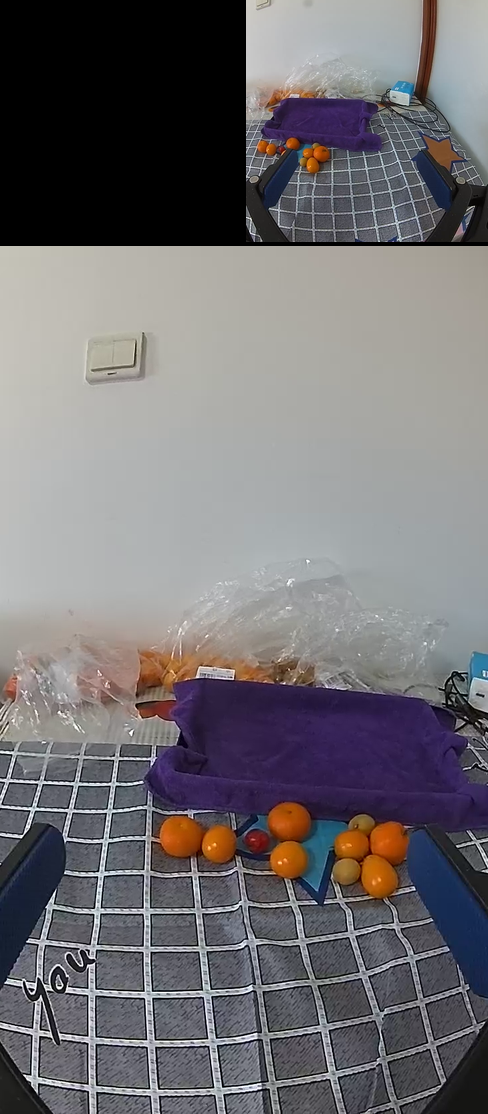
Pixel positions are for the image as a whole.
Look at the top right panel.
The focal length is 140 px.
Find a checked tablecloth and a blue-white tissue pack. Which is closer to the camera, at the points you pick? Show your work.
Checked tablecloth: at (358, 182), depth ≈ 29.4 cm
Blue-white tissue pack: at (401, 92), depth ≈ 55.3 cm
Depths: 29.4 < 55.3
Closer: checked tablecloth
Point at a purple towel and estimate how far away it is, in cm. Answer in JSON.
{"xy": [320, 121], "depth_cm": 47.2}
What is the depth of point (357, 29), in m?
0.551
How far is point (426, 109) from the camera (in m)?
0.572
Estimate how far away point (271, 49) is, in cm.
53.8
